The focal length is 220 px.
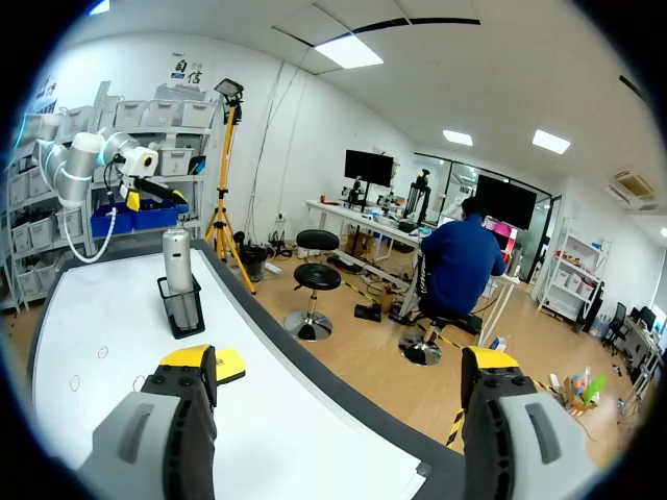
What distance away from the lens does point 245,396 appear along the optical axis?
0.850 ft

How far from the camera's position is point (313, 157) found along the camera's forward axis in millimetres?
3090

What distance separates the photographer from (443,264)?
123.0 cm

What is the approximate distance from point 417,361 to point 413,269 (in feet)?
7.04

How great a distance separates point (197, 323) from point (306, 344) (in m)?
1.21

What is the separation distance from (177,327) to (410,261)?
3.74m

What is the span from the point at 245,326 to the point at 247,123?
2632 mm

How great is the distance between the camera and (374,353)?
1.47 meters

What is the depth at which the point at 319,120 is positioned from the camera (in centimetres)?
288.8

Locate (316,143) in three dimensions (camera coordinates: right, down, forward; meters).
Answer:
(-0.345, -1.699, 3.025)

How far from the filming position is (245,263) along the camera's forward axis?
76.18 inches

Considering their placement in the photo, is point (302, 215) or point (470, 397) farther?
point (302, 215)

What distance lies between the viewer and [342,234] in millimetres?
4131

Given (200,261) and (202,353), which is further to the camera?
(200,261)

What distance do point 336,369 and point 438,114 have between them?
3998mm

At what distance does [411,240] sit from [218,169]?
7.213 feet

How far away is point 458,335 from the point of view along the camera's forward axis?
178.1 centimetres

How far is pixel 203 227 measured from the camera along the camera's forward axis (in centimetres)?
193.1

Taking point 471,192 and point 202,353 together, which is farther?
point 471,192

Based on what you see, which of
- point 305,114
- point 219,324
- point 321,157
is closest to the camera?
point 219,324

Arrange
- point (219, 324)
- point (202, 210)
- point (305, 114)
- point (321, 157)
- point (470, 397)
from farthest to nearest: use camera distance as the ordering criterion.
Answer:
point (321, 157), point (305, 114), point (202, 210), point (219, 324), point (470, 397)

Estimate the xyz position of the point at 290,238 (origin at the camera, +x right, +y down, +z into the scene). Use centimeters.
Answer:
(-74.7, -26.2, 330.8)

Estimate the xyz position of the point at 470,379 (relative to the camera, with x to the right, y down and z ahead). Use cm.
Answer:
(5.5, 5.2, 6.9)
